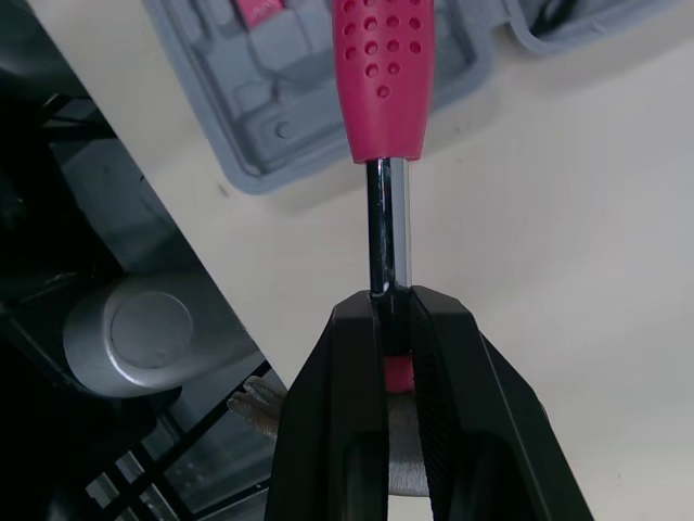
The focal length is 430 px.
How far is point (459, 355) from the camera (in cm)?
6.8
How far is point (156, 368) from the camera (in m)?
0.29
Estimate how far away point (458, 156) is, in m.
0.19
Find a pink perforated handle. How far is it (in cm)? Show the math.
Location: (384, 38)
Edges: (337, 81), (432, 81)
Size in the image = 432 - 337 = 95 px
Physical size ≈ 2.0 cm
Distance = focal length · physical size / size in the image = 430 · 2.0 / 95 = 9.1 cm
